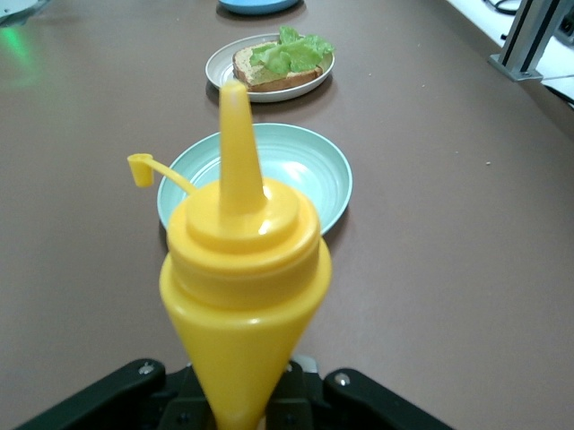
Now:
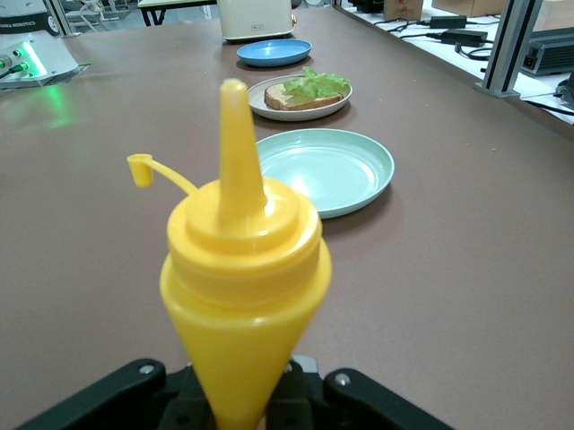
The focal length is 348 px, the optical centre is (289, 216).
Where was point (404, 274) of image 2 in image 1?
[330, 352]
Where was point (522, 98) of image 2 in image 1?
[544, 81]
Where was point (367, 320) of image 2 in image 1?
hidden
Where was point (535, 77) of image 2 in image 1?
[570, 47]
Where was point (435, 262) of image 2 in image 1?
[372, 337]
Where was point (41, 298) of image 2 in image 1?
out of view
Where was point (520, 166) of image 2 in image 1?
[514, 192]
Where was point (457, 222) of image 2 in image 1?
[414, 276]
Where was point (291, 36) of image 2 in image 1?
out of view
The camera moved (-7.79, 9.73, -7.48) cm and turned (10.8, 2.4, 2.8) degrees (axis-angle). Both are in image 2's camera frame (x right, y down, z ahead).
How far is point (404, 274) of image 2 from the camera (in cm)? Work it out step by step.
Same point in image 1: (330, 352)
Lens distortion: small
With the camera's turn undone = (330, 352) rotated by (-10.8, -2.4, -2.8) degrees = (327, 432)
Disparity in y = 432 - 274 = 158 px
Pixels from centre = 432 - 216 = 216 px
Depth = (focal length · move down - pixels from centre · move ahead) / disparity = (348 · 9.73 - 216 · (-7.48)) / 158 = (3386.04 - (-1615.68)) / 158 = 5001.72 / 158 = 31.7 cm
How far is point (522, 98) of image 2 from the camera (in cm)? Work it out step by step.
Same point in image 1: (544, 81)
Lens distortion: small
With the camera's turn undone = (544, 81) rotated by (-10.8, -2.4, -2.8) degrees = (505, 144)
Disparity in y = 144 - 98 = 46 px
Pixels from centre = 144 - 216 = -72 px
Depth = (focal length · move down - pixels from centre · move ahead) / disparity = (348 · 9.73 - (-72) · (-7.48)) / 46 = (3386.04 - 538.56) / 46 = 2847.48 / 46 = 61.9 cm
